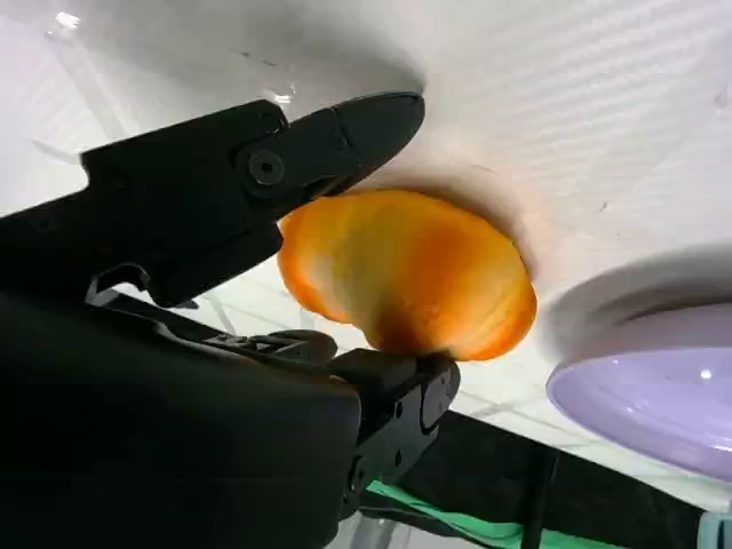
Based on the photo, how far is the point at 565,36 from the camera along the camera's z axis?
0.093 metres

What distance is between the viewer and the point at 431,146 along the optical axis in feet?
0.452

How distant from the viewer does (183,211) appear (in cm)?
7.4

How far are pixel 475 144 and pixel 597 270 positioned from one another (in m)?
0.072

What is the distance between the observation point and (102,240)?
6.7 centimetres

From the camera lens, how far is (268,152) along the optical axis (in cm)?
8.2

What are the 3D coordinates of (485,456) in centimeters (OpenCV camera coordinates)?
(18.6, 27.7, 69.4)

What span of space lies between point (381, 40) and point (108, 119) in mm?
140

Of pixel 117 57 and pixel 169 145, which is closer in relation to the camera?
pixel 169 145

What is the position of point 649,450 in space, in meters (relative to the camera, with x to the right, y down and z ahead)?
(0.160, 0.097, 0.251)

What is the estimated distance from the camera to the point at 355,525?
5.021ft

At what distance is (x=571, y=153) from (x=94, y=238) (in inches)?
4.48

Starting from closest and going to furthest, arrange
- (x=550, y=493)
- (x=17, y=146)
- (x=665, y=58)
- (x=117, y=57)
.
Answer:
(x=665, y=58) < (x=117, y=57) < (x=17, y=146) < (x=550, y=493)

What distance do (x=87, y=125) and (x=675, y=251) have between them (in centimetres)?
24.0

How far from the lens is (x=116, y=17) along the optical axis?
0.444 ft

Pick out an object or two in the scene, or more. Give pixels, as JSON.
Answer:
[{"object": "bread", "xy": [412, 276]}]

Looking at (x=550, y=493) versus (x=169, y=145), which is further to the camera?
(x=550, y=493)

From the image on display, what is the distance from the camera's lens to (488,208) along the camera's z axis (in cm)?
15.4
